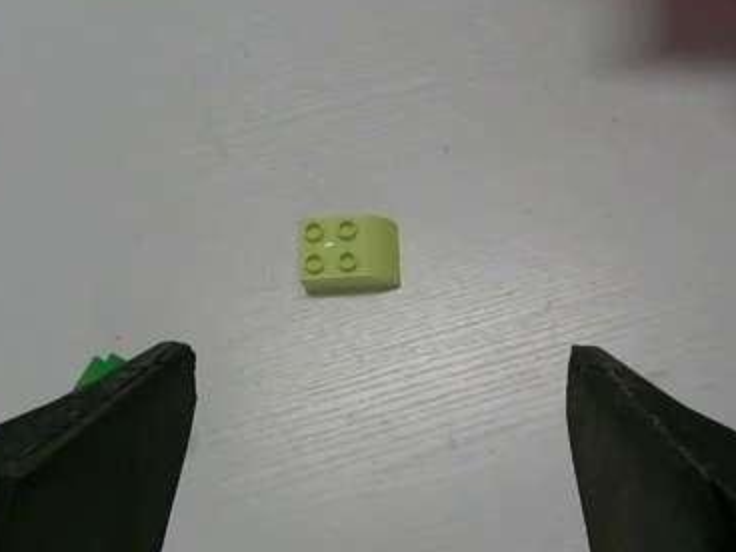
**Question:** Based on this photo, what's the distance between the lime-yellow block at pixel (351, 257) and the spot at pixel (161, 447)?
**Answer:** 9.8 inches

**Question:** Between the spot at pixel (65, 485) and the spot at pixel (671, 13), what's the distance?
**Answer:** 16.6 inches

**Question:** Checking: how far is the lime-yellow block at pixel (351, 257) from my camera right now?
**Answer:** 14.9 inches

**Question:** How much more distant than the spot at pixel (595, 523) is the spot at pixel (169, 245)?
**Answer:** 11.2 inches

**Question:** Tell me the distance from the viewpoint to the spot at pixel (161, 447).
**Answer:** 5.3 inches

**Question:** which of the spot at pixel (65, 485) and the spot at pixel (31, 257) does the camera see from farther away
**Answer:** The spot at pixel (31, 257)

